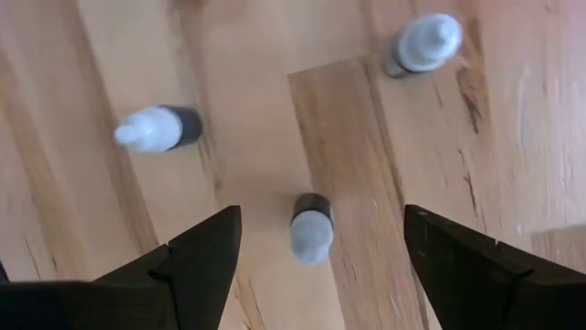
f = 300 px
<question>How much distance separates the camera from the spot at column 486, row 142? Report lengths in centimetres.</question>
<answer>The spot at column 486, row 142 sits about 13.6 centimetres away.</answer>
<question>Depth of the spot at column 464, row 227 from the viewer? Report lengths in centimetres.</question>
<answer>8.4 centimetres from the camera.</answer>
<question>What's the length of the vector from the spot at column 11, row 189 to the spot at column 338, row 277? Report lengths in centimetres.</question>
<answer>approx 17.7 centimetres</answer>
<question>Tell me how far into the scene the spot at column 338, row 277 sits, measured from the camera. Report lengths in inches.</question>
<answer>6.0 inches.</answer>
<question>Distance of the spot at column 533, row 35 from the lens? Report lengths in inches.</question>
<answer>It's about 5.0 inches away.</answer>
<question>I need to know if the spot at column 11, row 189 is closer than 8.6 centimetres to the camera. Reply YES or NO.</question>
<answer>NO</answer>
